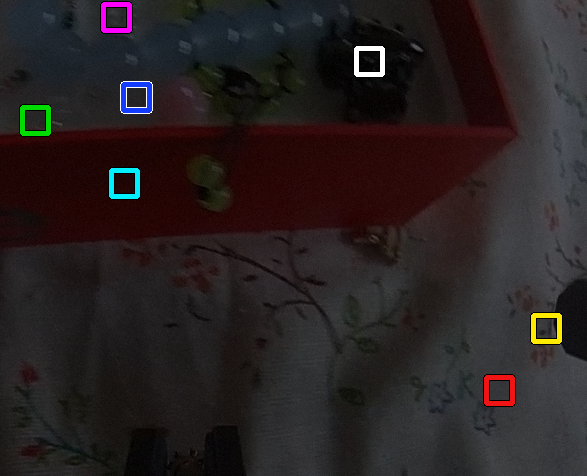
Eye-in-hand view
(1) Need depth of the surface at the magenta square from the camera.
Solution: 13.4 cm
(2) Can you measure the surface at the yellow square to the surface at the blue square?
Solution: 14.1 cm
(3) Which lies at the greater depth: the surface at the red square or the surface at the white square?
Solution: the surface at the red square
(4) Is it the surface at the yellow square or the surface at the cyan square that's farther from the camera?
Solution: the surface at the yellow square
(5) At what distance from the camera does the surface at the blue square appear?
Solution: 12.4 cm
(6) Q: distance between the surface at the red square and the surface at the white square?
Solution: 9.9 cm
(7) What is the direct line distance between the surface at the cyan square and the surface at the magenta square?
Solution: 4.3 cm
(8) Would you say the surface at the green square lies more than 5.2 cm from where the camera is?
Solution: yes
